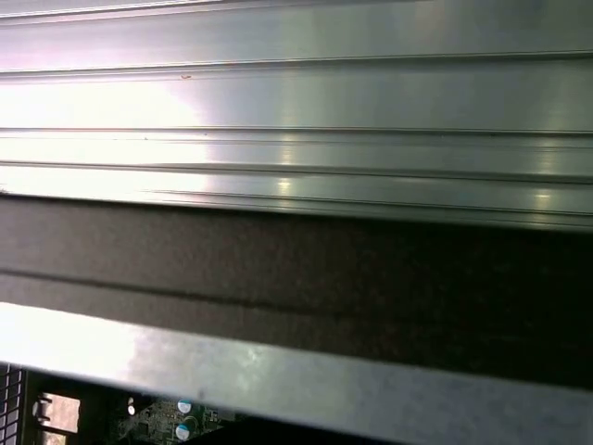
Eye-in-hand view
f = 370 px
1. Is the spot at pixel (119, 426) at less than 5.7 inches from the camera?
No
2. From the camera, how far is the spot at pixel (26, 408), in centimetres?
Approx. 17.7 centimetres
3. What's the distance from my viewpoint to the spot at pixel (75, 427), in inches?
Approx. 7.0 inches
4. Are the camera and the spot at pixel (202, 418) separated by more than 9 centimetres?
Yes
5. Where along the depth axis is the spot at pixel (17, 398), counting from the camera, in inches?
Approx. 6.8 inches
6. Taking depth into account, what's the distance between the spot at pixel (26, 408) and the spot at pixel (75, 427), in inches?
Approx. 1.0 inches
